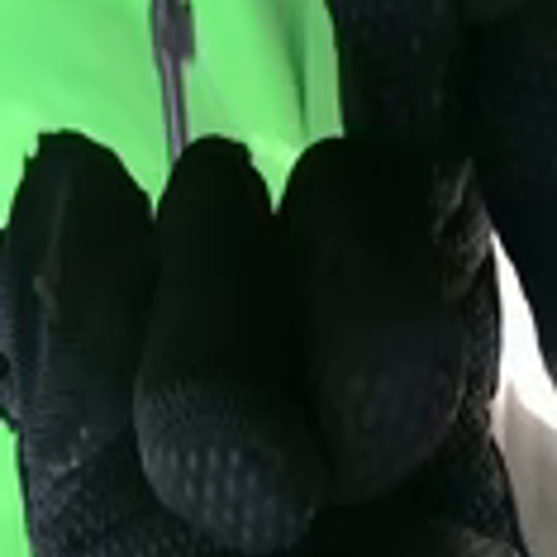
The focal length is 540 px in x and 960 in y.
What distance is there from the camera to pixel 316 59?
55.74 inches

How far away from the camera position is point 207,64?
1.292 metres

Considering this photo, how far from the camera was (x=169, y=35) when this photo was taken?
1.460 feet

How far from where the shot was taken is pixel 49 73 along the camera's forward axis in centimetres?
115.8

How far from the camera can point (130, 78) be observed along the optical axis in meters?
1.237

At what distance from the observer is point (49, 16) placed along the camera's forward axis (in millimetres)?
1136

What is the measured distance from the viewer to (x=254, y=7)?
52.01 inches
